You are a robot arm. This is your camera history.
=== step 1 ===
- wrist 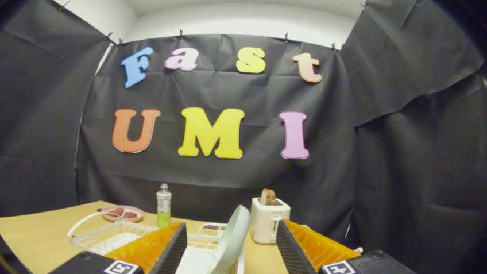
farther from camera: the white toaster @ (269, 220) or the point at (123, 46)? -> point at (123, 46)
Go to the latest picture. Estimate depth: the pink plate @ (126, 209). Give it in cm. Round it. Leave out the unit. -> 70
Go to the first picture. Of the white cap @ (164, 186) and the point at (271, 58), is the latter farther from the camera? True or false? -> true
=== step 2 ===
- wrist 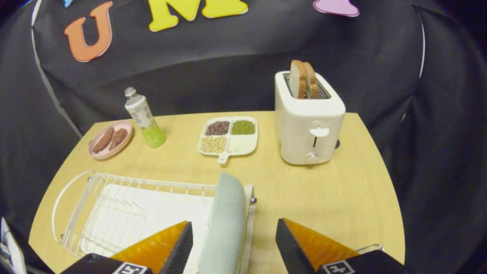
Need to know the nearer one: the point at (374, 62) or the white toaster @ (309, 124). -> white toaster @ (309, 124)
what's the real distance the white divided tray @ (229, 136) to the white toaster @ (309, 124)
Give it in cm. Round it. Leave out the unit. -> 25
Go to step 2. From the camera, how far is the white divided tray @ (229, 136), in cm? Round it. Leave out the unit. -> 52
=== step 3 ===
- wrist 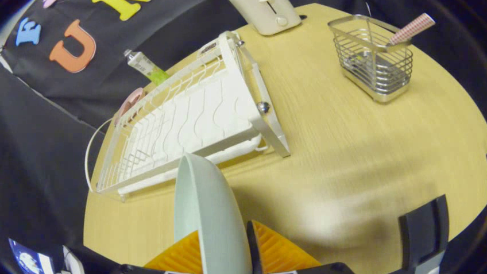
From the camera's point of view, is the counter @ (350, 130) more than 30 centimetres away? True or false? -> false
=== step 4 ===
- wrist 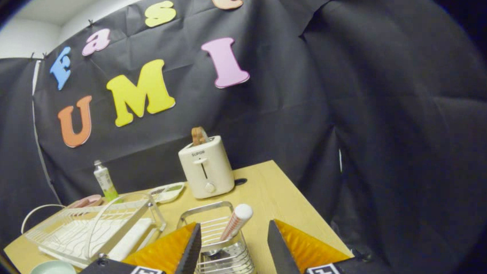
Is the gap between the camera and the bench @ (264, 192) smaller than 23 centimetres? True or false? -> false
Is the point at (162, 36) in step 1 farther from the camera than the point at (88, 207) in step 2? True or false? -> true
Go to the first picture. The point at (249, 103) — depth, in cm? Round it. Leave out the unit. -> 103
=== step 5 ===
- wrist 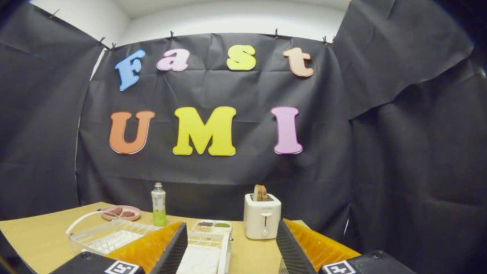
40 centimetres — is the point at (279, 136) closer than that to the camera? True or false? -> false
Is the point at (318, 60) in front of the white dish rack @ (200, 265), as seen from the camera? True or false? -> false
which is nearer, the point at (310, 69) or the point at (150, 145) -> point at (150, 145)
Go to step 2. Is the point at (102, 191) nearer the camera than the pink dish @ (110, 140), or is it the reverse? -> point at (102, 191)
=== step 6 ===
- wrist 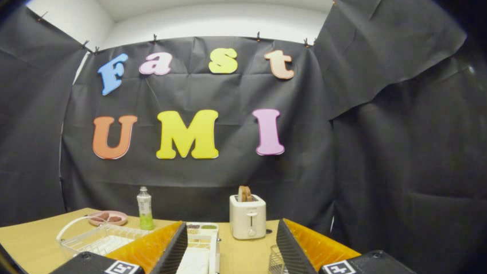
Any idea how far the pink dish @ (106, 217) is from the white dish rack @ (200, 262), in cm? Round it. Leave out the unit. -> 60
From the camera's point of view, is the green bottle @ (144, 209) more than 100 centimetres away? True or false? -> false
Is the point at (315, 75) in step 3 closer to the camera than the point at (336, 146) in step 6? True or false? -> true
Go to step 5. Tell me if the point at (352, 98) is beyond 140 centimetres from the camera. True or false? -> false
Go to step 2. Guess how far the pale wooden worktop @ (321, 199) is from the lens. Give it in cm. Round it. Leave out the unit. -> 34
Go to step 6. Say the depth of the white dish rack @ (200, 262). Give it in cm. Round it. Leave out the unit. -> 36
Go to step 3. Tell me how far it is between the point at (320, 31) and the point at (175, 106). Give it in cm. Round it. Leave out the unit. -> 41
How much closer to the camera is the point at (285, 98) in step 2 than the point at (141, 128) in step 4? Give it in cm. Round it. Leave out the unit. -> 42
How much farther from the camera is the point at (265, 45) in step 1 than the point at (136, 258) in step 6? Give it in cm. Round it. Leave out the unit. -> 107
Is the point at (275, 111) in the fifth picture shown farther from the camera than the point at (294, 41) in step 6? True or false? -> false
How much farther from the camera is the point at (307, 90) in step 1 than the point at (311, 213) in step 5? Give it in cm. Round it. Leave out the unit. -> 17
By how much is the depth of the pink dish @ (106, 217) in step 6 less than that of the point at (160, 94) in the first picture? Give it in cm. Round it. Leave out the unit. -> 38
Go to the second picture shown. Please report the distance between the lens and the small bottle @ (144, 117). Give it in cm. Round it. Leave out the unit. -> 45
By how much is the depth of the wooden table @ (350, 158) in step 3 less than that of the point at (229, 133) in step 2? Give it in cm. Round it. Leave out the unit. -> 36
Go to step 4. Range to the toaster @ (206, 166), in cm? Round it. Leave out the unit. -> 47
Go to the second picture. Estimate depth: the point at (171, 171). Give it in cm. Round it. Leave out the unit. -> 44
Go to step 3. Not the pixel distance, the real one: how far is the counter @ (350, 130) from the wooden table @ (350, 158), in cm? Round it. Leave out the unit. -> 4
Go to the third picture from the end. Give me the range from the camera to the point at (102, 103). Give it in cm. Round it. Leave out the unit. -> 75
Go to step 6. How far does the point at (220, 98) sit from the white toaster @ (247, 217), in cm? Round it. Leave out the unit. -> 75
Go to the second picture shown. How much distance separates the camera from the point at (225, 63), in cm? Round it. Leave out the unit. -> 57
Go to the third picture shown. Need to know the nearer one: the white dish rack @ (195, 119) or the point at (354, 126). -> point at (354, 126)
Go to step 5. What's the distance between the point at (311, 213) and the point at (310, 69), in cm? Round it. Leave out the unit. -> 102
